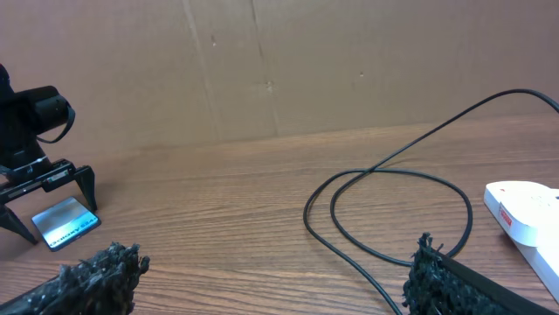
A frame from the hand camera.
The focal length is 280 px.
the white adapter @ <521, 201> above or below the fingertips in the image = above
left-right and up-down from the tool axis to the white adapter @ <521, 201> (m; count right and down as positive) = [0.233, 0.080]
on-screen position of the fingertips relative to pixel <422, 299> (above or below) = above
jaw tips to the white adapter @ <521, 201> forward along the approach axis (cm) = 15.6
